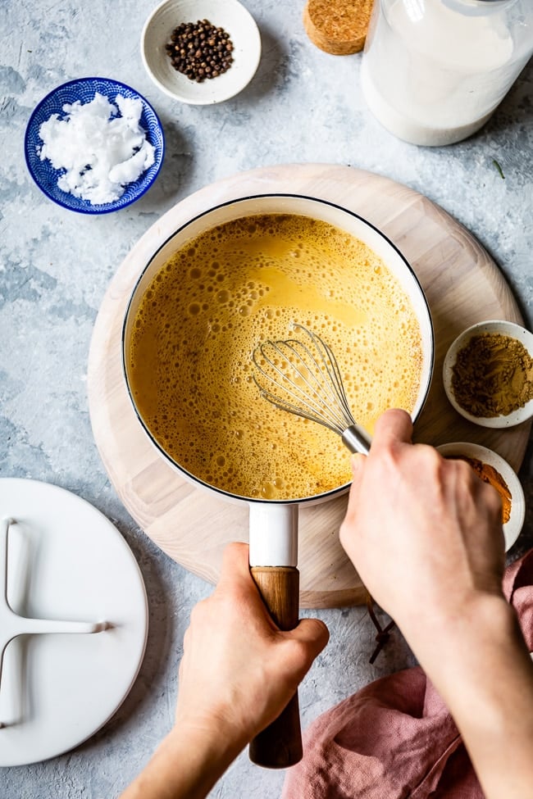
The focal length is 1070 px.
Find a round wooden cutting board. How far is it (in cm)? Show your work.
Location: (439, 423)
Opposite edges: (143, 528), (448, 216)
Span in pixels = sqrt((448 - 143)^2 + (528 - 216)^2) = 436 px
Real span: about 28.7 cm
Depth = focal length * real span / span in pixels = 1070 * 28.7 / 436 = 70.4 cm
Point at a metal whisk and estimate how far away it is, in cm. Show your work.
Location: (307, 385)
Opposite edges: (265, 341), (368, 449)
Span in pixels = sqrt((368 - 265)^2 + (449 - 341)^2) = 149 px
Real span: about 9.6 cm
Depth = focal length * real span / span in pixels = 1070 * 9.6 / 149 = 68.9 cm
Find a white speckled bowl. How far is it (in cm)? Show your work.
Location: (507, 476)
Opposite edges: (464, 441), (523, 523)
Span in pixels = sqrt((523 - 464)^2 + (523 - 441)^2) = 101 px
Real span: about 6.5 cm
Depth = focal length * real span / span in pixels = 1070 * 6.5 / 101 = 68.9 cm
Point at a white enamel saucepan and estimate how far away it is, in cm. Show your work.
Location: (278, 514)
Opposite edges: (274, 764), (286, 194)
Span in pixels = sqrt((286 - 274)^2 + (764 - 194)^2) = 570 px
Real span: about 32.3 cm
Depth = focal length * real span / span in pixels = 1070 * 32.3 / 570 = 60.6 cm
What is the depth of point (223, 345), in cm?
69.5
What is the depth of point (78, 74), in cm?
77.6
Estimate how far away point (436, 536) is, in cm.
54.2
